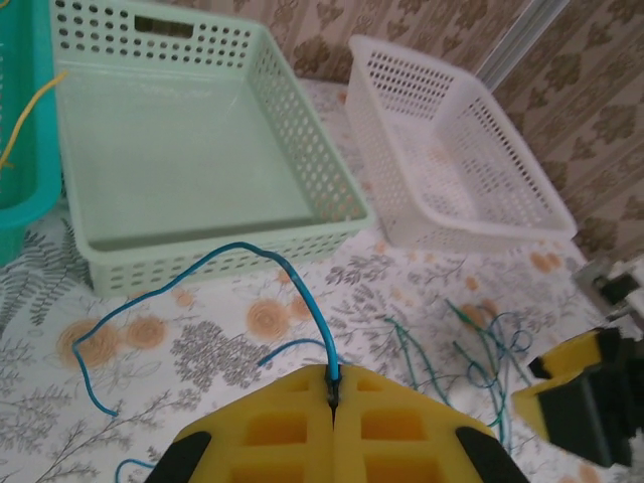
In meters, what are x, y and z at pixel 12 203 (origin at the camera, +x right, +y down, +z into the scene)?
(-0.265, -0.032, 0.328)

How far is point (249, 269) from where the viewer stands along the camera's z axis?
1.247 feet

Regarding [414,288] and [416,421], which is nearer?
[416,421]

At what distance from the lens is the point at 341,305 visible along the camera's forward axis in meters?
0.416

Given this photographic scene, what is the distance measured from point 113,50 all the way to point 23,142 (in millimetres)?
230

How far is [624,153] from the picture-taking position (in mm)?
665

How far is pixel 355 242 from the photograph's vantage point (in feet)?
1.568

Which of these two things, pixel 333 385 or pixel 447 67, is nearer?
pixel 333 385

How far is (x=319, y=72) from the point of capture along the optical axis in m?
0.691

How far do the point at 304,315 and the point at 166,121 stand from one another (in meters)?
0.280

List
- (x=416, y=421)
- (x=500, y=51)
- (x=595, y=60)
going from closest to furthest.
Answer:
(x=416, y=421) → (x=595, y=60) → (x=500, y=51)

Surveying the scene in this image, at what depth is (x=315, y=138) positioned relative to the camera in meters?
0.448

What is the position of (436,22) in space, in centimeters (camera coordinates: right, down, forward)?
(19.8, -39.3, 69.5)

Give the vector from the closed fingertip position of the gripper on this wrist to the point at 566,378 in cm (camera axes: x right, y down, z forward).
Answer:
(17.0, 6.3, 18.4)

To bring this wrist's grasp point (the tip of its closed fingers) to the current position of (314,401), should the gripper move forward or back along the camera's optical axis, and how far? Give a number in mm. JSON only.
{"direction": "back", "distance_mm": 21}

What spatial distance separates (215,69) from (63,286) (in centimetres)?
35.5

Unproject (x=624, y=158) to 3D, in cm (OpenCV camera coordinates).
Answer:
(51.3, -14.4, 66.6)

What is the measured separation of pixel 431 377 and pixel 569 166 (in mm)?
566

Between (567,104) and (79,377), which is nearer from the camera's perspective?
(79,377)

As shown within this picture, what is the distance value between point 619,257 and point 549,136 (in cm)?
26.1

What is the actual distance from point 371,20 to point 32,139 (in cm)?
54.9

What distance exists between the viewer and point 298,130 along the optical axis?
0.471m

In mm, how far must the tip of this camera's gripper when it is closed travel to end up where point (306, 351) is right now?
284

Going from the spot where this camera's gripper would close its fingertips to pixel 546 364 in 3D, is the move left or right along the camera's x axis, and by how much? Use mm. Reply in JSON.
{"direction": "right", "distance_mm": 199}

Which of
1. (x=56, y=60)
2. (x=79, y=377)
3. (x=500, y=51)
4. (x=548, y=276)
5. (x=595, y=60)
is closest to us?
(x=79, y=377)

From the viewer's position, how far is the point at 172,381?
30.8 cm

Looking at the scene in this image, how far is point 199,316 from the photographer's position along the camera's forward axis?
34.6 cm
